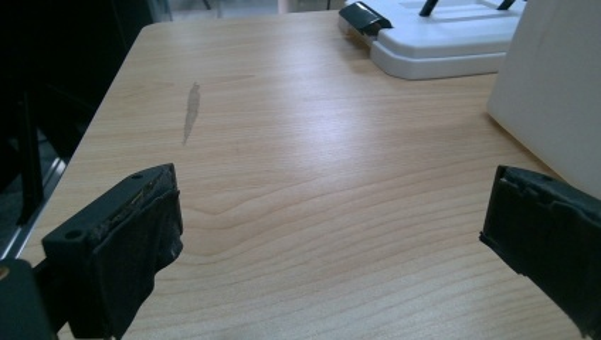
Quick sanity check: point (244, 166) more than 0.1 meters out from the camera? yes
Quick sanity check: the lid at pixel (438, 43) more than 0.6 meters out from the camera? no
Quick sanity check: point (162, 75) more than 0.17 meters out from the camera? yes
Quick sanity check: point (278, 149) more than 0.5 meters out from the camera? no
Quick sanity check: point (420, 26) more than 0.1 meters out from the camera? yes
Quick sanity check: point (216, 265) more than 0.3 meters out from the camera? no
